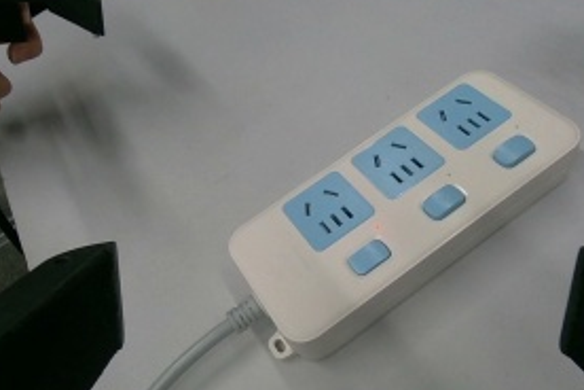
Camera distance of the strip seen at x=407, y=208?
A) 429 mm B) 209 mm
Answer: B) 209 mm
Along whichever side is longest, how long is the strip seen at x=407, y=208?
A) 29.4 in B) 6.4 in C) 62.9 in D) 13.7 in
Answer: B) 6.4 in
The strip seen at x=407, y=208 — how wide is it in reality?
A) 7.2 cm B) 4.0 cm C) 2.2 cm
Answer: A) 7.2 cm
